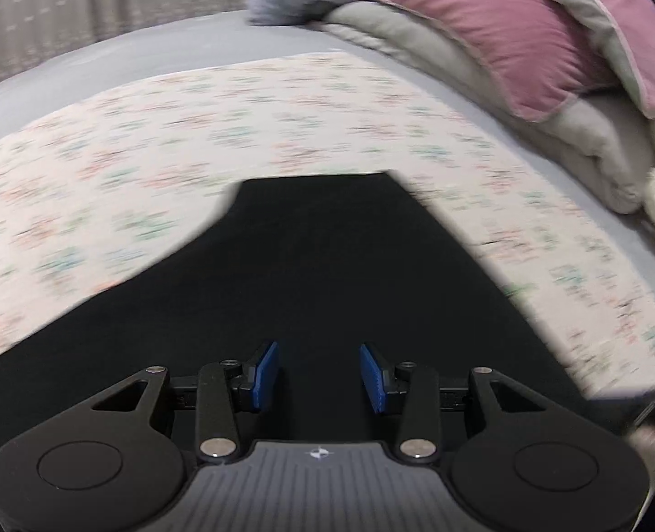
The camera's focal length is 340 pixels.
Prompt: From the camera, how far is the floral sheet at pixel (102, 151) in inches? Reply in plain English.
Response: The range from the camera to the floral sheet at pixel (102, 151) is 11.2 inches.

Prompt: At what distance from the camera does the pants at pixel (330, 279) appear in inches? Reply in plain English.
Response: The pants at pixel (330, 279) appear at a camera distance of 7.9 inches.

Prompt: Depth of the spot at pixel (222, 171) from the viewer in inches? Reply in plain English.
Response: The distance between the camera and the spot at pixel (222, 171) comes out to 10.5 inches.

